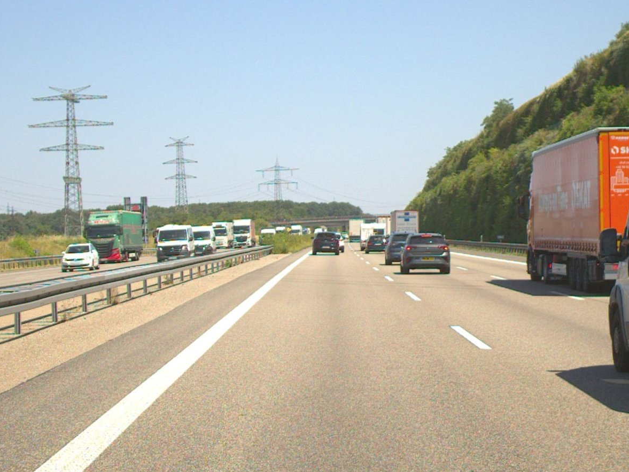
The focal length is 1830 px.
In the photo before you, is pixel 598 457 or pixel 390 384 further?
pixel 390 384

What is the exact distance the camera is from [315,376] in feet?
64.6

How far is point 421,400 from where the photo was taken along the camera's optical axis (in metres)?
16.8

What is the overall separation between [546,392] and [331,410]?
2.91m

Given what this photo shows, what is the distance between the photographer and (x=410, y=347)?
24550mm

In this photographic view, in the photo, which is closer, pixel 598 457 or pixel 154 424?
pixel 598 457

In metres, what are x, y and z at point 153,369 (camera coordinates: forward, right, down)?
(20.48, -1.80, 1.48)

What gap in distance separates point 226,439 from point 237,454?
921mm

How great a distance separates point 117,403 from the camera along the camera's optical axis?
16.4 m

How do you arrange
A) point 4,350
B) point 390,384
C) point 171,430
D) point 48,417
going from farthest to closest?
1. point 4,350
2. point 390,384
3. point 48,417
4. point 171,430

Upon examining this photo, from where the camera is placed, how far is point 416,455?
42.3 ft

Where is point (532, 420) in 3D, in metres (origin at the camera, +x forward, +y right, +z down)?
(14.97, 1.78, 1.51)

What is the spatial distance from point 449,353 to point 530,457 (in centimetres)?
1079

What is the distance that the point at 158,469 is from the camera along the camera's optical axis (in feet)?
38.9

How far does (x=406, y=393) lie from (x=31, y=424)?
14.3ft

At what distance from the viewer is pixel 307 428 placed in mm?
14355

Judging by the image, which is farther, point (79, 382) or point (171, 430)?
point (79, 382)

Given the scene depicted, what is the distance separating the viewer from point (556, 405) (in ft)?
53.2

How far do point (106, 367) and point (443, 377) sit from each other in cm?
379

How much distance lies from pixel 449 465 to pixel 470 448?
3.42 ft

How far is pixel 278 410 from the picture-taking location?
15.8 meters

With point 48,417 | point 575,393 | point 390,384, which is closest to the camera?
point 48,417

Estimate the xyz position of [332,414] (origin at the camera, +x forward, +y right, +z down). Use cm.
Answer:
(1547, 15, 150)
